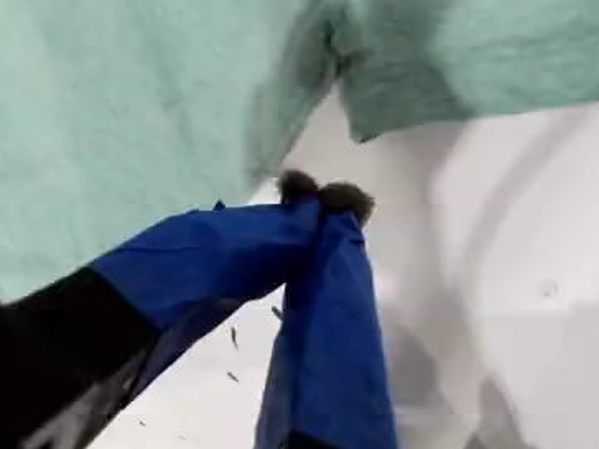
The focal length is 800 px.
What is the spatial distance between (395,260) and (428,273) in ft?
0.041

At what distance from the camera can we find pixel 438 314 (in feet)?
0.934

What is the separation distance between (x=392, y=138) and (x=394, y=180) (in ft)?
0.047

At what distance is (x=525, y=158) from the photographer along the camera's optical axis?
258mm

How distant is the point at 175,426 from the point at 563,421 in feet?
0.531

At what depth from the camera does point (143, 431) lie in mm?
355

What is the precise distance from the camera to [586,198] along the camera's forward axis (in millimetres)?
255

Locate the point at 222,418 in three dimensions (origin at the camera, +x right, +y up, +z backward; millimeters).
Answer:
(-32, -82, -335)

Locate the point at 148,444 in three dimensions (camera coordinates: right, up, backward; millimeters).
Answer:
(-67, -98, -356)

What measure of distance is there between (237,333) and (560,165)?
0.460ft

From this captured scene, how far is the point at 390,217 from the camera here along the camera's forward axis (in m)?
0.280

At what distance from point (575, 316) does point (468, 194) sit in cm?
5.4

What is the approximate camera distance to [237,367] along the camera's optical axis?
0.325 metres

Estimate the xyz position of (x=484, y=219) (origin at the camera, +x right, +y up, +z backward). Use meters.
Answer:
(0.062, 0.002, -0.269)

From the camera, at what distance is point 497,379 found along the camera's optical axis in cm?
28.5

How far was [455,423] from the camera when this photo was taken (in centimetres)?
29.5

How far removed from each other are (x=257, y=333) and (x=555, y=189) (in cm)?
12.7

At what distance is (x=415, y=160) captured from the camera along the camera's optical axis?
0.269 m
